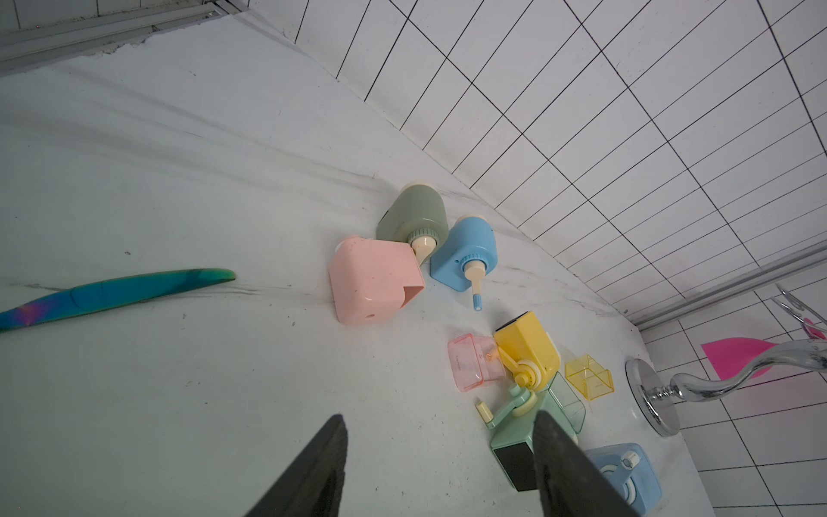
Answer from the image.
Query: tool tip to the teal utensil located at (116,293), distance please
Round it.
Result: About 0.21 meters.
Query: What's the horizontal offset of the pink pencil sharpener located at (374,280) from the tool tip in this view? Round it.
Result: 0.05 meters to the left.
Query: How much farther forward along the approach axis is the pink pencil sharpener located at (374,280) than the fingertips? Round it.
Result: About 0.15 meters.
